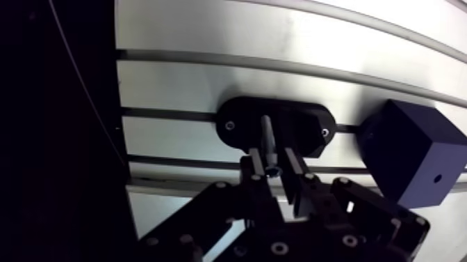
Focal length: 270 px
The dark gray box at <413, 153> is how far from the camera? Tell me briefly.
Roughly 17.4 centimeters.
